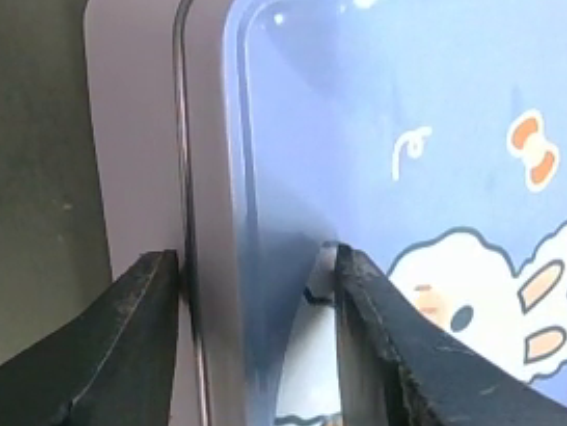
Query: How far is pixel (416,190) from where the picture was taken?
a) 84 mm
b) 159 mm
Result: b
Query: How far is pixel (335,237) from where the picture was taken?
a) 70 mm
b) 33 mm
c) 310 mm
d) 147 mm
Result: d
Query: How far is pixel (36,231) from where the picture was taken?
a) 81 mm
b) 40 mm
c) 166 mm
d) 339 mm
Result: c
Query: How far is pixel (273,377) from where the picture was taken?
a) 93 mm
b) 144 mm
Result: b
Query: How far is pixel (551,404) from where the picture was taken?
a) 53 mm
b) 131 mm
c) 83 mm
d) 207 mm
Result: c
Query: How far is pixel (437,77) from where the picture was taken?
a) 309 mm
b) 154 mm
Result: b
